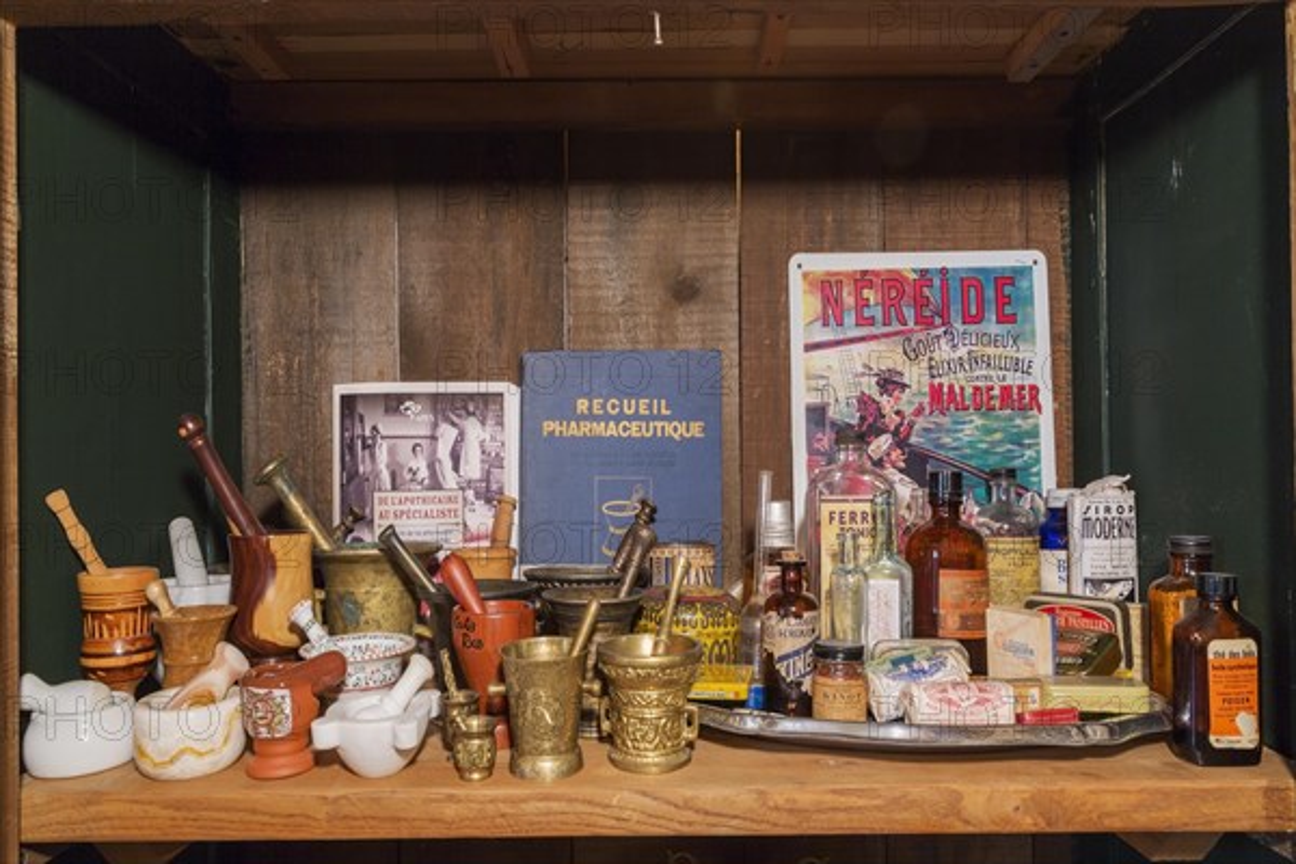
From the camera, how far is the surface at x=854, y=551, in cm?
The depth is 130.9 centimetres.
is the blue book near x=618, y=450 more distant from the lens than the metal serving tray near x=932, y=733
yes
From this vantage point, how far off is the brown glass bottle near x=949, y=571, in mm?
Approximately 1281 millimetres.
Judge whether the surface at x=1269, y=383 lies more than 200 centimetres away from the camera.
no
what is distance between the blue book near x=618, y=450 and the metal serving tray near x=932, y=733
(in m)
I get 0.513 metres.
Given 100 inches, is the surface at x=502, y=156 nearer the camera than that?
yes
